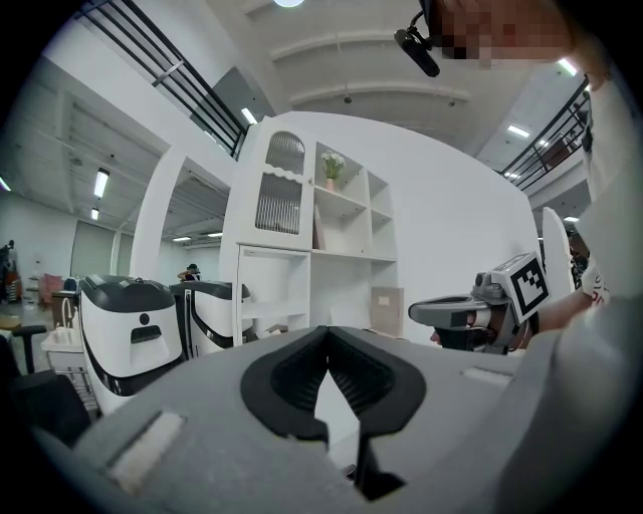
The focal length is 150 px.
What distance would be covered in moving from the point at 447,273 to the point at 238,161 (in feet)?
9.541

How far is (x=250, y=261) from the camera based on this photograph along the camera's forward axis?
1561 mm

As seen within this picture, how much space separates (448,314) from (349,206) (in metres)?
0.837

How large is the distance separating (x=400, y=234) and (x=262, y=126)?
42.65 inches

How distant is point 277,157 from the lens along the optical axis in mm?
593

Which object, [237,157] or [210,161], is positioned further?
[237,157]

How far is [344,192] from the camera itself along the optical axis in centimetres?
111.7

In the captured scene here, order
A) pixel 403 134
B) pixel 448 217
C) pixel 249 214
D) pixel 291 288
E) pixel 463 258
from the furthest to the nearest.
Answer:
pixel 403 134 → pixel 448 217 → pixel 463 258 → pixel 291 288 → pixel 249 214

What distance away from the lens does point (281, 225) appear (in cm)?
58.0

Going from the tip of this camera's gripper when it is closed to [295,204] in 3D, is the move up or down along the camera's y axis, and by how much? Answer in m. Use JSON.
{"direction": "up", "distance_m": 0.271}

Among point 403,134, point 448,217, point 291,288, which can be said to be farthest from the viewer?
point 403,134

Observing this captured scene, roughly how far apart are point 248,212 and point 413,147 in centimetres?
176.5

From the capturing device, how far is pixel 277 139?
0.598 metres

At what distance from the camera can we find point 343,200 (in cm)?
82.9

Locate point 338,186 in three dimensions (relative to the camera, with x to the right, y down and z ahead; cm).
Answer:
(11.9, -54.3, 112.8)

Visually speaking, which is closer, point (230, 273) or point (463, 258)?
point (463, 258)

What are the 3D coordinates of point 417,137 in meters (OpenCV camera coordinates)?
(1.094, -1.371, 1.323)

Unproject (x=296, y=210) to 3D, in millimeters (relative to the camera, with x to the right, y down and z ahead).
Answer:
(-110, -190, 623)

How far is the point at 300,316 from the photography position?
0.640 metres

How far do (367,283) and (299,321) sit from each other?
2.357 ft

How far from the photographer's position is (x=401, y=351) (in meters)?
0.065

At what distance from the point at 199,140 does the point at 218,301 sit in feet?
6.147

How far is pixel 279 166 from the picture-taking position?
1.953 feet

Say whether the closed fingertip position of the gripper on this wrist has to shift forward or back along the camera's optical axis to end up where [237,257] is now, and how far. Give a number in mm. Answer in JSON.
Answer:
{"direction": "forward", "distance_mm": 374}

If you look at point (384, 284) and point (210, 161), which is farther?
point (210, 161)

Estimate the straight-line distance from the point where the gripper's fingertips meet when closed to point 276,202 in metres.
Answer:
0.570

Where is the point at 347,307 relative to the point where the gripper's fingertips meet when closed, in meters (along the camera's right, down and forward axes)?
(0.166, 0.324, 0.938)
